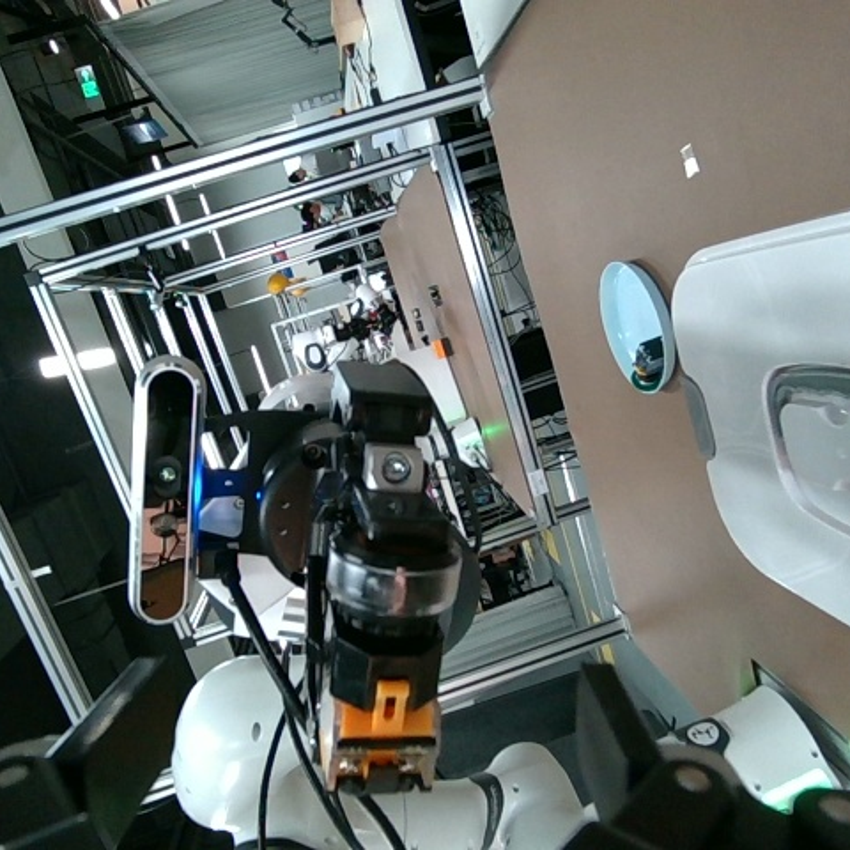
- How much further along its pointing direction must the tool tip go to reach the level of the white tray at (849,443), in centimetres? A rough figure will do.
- About 19 cm, forward only.
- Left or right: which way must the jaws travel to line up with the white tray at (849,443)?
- Right.
